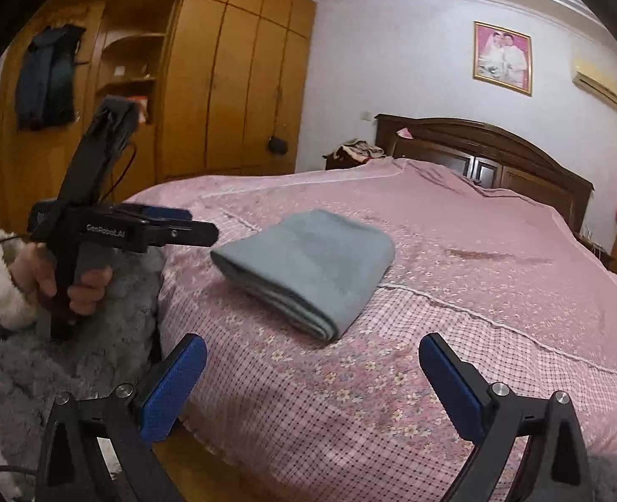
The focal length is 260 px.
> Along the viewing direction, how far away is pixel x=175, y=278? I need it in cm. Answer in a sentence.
From where the picture was taken, pixel x=175, y=278 is about 31.3 cm away.
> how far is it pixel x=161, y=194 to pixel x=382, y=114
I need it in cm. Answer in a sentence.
The Euclidean distance from pixel x=161, y=194 to pixel x=382, y=114 measures 229.2 cm.
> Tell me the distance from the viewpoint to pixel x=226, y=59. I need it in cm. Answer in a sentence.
Along the camera's viewing axis, pixel x=226, y=59 is 164.7 cm out.
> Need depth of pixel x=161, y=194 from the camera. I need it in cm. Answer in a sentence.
The camera sees pixel x=161, y=194 at a depth of 57.3 cm.
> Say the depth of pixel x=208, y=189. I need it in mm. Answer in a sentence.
From where the picture was taken, pixel x=208, y=189 is about 648 mm away.
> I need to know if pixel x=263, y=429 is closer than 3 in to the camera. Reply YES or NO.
NO
